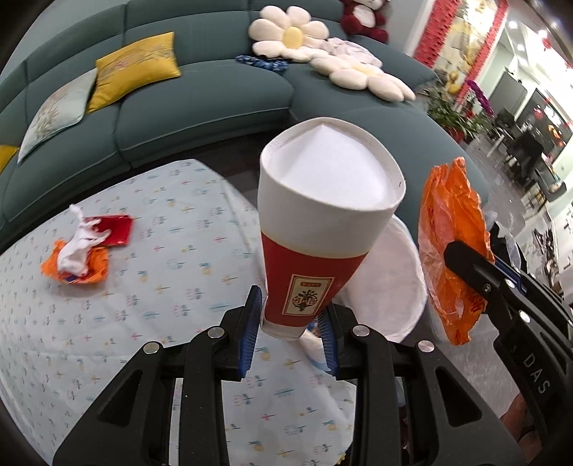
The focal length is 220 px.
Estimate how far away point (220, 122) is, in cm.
69.7
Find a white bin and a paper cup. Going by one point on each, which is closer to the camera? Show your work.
White bin: at (390, 287), depth ≈ 36.8 cm
Paper cup: at (322, 222), depth ≈ 5.5 cm
Comparison: 5.5 < 36.8
Closer: paper cup
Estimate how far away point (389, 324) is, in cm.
31.4
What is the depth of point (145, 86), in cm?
59.5
